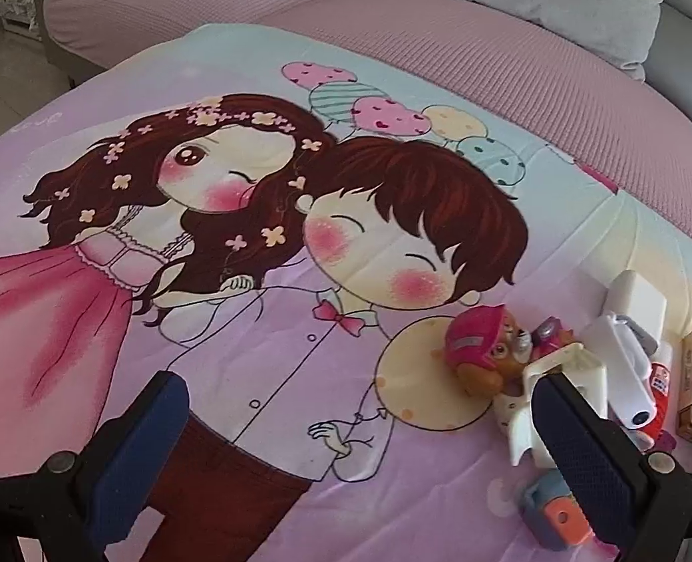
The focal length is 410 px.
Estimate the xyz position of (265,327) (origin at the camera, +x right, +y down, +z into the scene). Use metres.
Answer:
(-0.038, 0.022, 0.193)

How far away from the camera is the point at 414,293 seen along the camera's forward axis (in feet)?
0.707

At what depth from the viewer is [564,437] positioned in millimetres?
88

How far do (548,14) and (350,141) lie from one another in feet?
1.967

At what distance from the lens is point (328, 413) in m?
0.173

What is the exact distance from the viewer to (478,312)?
0.179 m

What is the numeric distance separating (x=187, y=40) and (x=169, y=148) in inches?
8.29

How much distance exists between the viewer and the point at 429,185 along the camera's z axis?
26.0cm

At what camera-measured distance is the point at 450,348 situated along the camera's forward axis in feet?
0.594

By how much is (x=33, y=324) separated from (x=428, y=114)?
0.321m

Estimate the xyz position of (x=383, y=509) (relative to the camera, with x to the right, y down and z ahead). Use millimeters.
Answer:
(15, 95, 150)

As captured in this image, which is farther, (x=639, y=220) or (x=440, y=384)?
(x=639, y=220)

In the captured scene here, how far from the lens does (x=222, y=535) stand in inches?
5.29

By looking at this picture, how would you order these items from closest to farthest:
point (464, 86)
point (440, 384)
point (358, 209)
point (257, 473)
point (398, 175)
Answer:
point (257, 473) → point (440, 384) → point (358, 209) → point (398, 175) → point (464, 86)

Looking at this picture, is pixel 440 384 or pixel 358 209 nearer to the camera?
pixel 440 384

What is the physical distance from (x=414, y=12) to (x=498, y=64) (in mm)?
179

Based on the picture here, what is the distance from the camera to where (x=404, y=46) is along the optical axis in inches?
17.12

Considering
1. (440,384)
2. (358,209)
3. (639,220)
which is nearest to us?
(440,384)

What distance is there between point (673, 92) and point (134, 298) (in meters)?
0.982

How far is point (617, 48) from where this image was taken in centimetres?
53.5

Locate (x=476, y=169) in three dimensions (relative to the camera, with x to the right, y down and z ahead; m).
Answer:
(0.095, -0.080, 0.280)

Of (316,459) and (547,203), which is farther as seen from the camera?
(547,203)

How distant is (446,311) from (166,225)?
163mm
